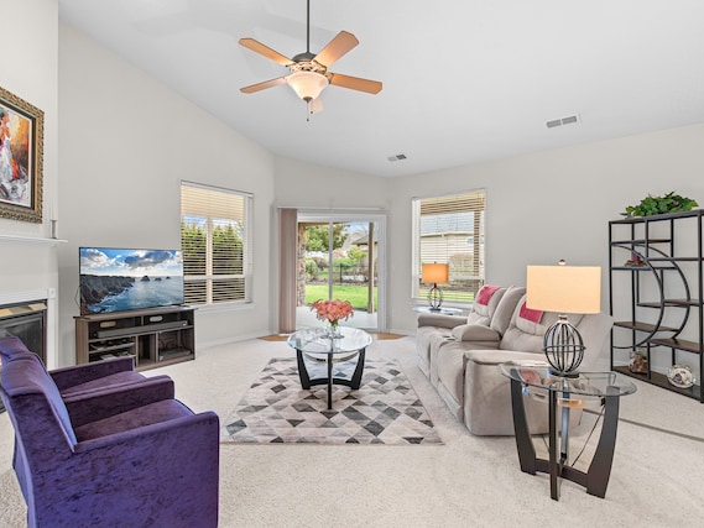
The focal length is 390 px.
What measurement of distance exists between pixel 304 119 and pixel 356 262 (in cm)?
260

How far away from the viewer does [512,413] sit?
2429 millimetres

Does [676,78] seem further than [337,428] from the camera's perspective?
Yes

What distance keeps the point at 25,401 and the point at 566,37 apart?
3.71 metres

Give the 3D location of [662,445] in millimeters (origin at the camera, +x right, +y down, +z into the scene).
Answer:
(2019, 1185, 2617)

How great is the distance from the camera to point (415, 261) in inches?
248

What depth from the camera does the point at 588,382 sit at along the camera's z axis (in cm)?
210

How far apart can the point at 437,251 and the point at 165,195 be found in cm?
397

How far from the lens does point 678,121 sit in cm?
397

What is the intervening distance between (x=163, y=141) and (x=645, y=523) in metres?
5.41

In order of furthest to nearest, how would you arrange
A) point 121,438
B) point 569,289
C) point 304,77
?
1. point 304,77
2. point 569,289
3. point 121,438

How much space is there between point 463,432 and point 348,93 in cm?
327

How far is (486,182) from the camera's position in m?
5.47

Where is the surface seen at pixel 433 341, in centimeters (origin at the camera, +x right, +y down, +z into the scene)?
(78, 75, 375)

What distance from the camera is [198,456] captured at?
5.12ft

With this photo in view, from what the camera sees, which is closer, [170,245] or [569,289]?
[569,289]

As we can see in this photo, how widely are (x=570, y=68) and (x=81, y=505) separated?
4119 mm

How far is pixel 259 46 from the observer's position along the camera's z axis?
8.05 feet

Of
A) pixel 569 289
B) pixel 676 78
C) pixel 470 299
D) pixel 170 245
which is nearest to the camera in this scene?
pixel 569 289

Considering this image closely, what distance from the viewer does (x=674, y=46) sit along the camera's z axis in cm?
289

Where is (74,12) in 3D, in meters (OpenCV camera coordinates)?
(-2.64, -2.39, 3.57)

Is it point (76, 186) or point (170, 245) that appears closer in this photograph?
point (76, 186)

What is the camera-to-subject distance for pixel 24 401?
1.20m
